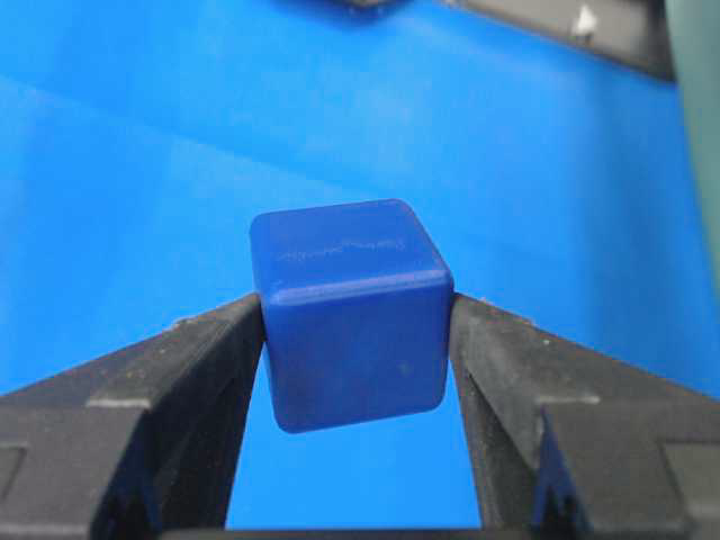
[request] Would a 8cm slot accommodate the blue block seen at (350, 309) widthwise?
[reply] yes
